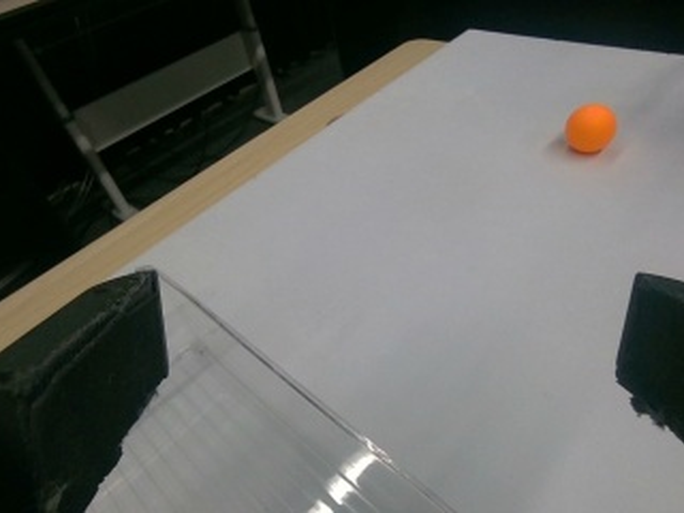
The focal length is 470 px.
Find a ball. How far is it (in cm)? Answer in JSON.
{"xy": [593, 127], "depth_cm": 38.4}
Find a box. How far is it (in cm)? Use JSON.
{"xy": [251, 449], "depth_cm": 26.6}
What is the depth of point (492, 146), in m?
0.44
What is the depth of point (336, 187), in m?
0.44
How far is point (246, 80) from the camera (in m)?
2.21
